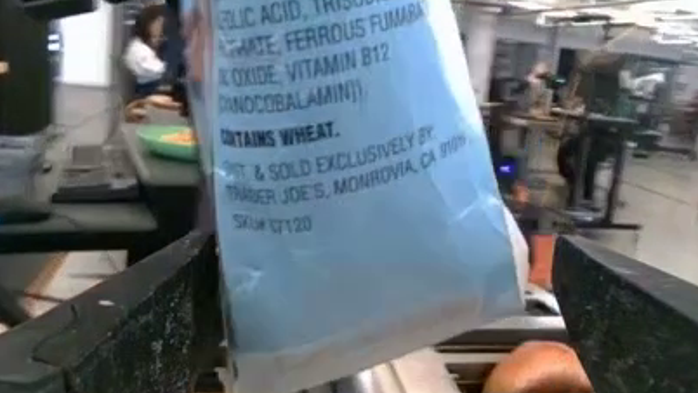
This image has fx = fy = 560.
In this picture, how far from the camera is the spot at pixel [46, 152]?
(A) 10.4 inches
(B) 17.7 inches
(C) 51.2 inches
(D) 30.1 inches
C

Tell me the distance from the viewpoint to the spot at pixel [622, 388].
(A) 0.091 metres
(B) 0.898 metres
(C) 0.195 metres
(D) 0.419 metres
A

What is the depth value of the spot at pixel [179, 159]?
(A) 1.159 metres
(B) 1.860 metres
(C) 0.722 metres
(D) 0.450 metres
A

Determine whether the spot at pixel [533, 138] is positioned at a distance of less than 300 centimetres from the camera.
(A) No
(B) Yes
A

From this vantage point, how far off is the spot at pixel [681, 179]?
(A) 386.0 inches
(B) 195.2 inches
B

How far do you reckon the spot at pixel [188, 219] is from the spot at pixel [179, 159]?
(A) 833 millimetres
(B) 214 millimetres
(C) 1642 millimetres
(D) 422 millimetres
B

